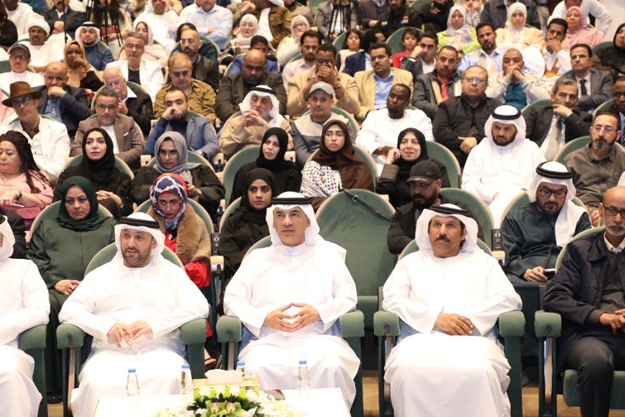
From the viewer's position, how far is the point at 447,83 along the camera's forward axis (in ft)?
28.1

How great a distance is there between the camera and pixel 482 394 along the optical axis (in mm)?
4501

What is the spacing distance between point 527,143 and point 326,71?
178 centimetres

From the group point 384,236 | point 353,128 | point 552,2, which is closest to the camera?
point 384,236

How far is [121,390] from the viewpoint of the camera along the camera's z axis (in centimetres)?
445

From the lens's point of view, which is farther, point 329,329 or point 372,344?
point 372,344

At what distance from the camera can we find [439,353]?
4602 mm

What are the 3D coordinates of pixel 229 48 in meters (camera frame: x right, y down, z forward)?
(-0.92, -1.77, 10.71)

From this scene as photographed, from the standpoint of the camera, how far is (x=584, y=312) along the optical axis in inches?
183

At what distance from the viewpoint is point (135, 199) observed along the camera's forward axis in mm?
6279

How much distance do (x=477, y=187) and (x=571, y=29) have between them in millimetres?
4020

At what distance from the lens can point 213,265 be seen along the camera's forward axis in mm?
5365

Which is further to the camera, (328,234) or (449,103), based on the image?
(449,103)

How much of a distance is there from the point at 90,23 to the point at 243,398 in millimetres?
7485

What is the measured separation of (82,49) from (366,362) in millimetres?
4703

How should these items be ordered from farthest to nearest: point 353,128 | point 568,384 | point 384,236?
point 353,128 > point 384,236 > point 568,384

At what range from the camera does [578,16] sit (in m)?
10.1

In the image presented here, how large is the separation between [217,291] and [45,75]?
425 cm

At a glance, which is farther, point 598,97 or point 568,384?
point 598,97

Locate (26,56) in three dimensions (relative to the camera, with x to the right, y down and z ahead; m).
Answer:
(-2.65, -1.41, 8.92)

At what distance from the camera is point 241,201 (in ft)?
19.2

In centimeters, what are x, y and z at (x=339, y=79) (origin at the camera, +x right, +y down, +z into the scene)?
(23, -110, 822)

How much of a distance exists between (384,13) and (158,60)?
302 cm
